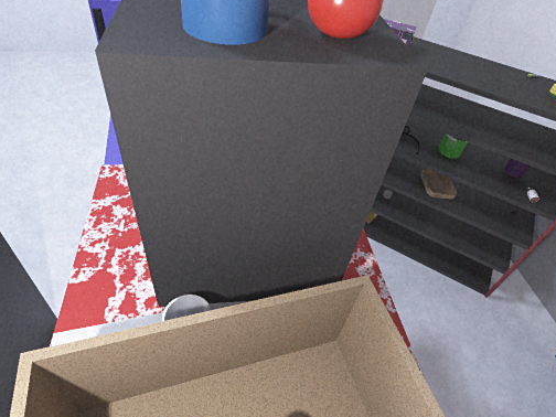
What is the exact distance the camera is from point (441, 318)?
1.446 meters

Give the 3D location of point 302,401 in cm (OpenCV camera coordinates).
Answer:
(3.6, 27.4, 53.3)

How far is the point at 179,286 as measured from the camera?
1.888 ft

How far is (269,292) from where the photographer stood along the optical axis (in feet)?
2.048

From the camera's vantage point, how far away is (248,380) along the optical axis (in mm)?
545

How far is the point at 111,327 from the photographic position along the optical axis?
22.88 inches

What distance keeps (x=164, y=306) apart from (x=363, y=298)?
1.071ft

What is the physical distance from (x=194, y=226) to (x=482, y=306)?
4.723 ft

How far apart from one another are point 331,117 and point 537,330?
155.1cm

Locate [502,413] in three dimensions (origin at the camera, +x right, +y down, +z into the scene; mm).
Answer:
(739, 672, 1227)

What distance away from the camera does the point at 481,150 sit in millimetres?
1417

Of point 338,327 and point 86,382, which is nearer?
point 86,382

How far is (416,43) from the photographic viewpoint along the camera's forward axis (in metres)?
1.289

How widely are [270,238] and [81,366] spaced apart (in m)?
0.266

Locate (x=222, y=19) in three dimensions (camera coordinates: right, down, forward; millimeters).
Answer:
(-50, -171, 327)

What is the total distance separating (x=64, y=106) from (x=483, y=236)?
2.316 m

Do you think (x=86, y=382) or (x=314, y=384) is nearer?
(x=86, y=382)

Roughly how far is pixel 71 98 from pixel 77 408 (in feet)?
7.195

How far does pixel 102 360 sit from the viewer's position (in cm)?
41.7

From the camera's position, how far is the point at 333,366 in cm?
57.1
